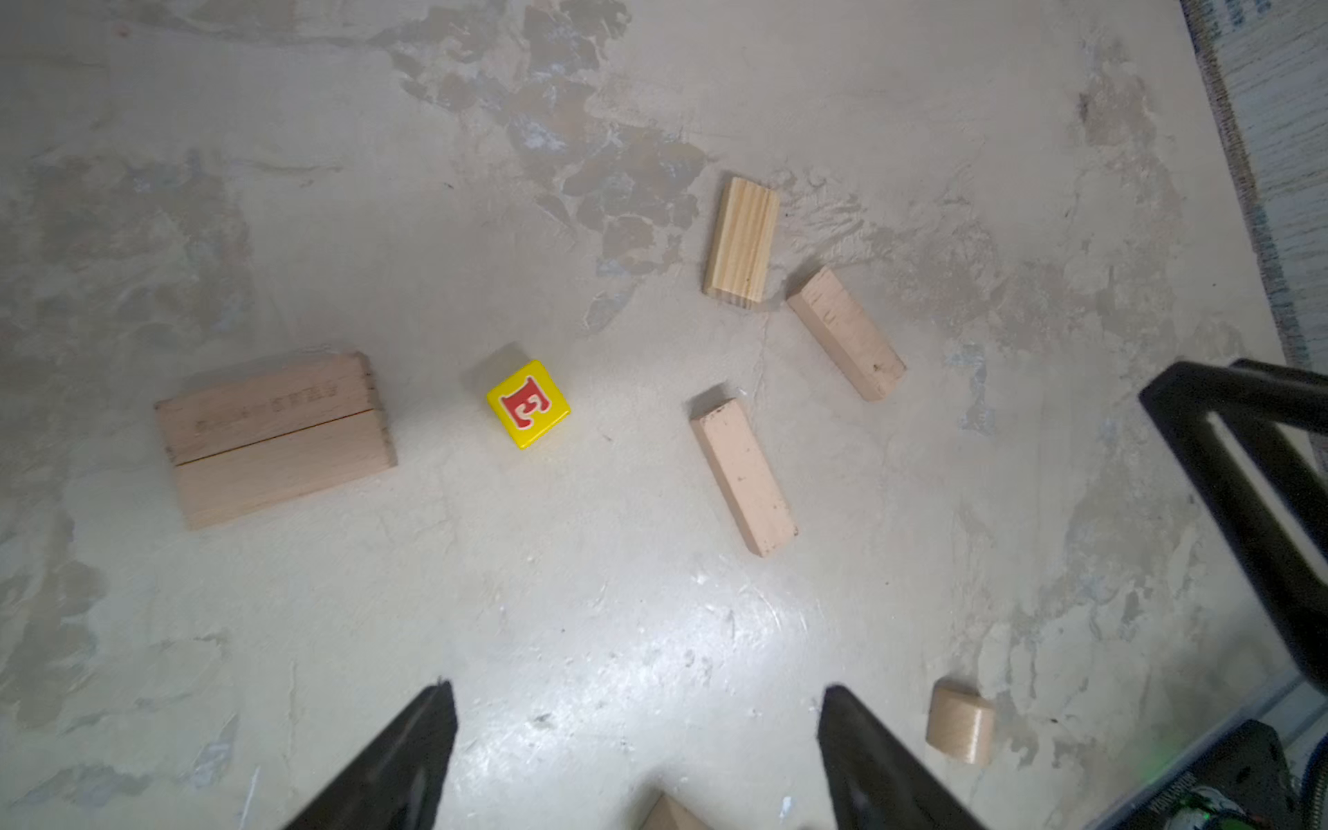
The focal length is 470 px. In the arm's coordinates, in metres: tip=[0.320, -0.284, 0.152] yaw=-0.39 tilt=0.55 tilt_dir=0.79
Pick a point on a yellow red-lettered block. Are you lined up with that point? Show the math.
Yellow red-lettered block: pixel (527, 402)
Going straight down, the gripper lands at: (567, 522)
Offset right in the picture ≈ -0.019 m
Offset up in the picture ≈ 0.055 m
Picture right, in the arm's axes = (cos(yaw), sin(yaw)) = (cos(-0.39), sin(-0.39)) = (0.925, -0.380)
Picture up, in the arm's axes = (-sin(yaw), cos(yaw)) = (0.380, 0.925)
Move = offset right × picture right + offset up × picture up = -0.019 × (0.925, -0.380) + 0.055 × (0.380, 0.925) = (0.003, 0.058) m
Target = tip + move = (0.320, -0.284) + (0.003, 0.058) = (0.323, -0.226) m
Distance to move = √(0.003² + 0.058²) = 0.058 m
Lined up (within 0.02 m)? 0.058 ≥ 0.02, so no
